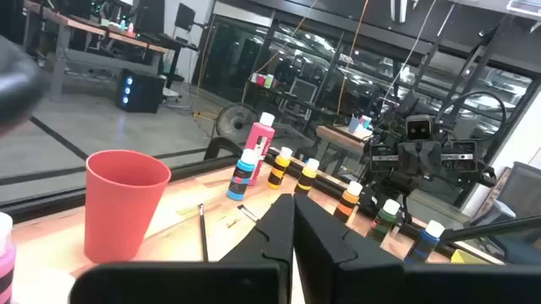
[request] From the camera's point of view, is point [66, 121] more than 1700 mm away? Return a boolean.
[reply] true
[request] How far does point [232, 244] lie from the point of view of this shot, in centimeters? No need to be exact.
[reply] 40
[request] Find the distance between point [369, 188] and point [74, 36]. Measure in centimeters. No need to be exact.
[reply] 347
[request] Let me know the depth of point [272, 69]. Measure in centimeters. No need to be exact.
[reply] 483
